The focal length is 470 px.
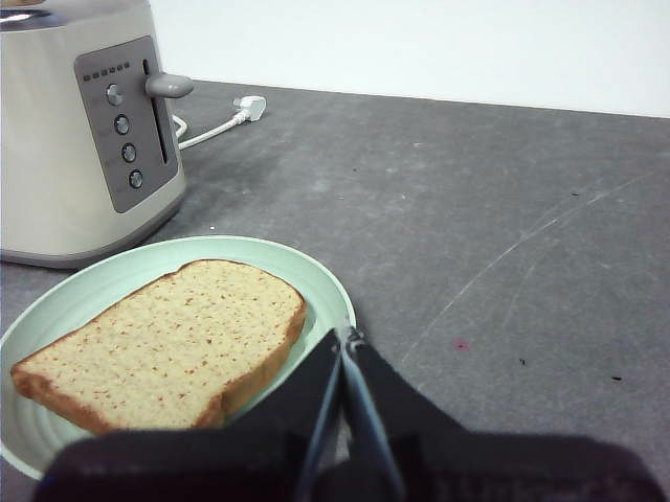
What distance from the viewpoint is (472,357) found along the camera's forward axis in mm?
287

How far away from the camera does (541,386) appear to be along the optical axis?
0.27 m

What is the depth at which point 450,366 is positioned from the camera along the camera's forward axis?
0.28 m

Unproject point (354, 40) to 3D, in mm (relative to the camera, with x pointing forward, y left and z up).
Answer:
(703, -16, 311)

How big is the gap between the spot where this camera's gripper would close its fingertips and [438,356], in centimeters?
17.0

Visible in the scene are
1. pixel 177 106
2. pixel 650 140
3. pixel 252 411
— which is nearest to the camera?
pixel 252 411

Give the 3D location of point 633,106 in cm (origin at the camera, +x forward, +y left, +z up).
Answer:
(65.0, -39.9, 19.7)

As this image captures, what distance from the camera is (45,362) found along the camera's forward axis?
250 mm

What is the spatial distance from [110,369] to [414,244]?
9.47 inches

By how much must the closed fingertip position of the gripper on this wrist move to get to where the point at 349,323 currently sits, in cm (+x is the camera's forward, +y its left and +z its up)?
(14.9, -0.4, -1.9)

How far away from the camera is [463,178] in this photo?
0.50 meters

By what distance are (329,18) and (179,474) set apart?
739mm

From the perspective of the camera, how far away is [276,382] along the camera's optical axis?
272 mm

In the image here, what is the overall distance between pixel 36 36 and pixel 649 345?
1.331 feet

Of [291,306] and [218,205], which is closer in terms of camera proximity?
[291,306]

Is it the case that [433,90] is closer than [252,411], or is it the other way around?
[252,411]

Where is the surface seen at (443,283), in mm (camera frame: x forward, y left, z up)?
(347, -74, -25)

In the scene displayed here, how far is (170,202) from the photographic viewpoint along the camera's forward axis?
39.9 centimetres

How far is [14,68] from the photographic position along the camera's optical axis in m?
0.27

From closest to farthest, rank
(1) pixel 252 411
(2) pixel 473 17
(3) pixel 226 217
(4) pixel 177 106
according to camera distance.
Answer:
(1) pixel 252 411, (3) pixel 226 217, (2) pixel 473 17, (4) pixel 177 106

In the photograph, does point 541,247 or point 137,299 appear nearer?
point 137,299

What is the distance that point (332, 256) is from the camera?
37.9cm

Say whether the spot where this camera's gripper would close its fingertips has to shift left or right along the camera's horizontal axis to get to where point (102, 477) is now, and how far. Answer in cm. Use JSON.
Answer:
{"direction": "left", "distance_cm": 2.6}

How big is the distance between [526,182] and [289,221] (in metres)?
0.25

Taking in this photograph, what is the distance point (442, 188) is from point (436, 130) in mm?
169

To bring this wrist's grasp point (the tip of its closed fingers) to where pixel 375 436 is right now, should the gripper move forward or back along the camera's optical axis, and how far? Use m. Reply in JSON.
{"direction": "back", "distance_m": 0.051}
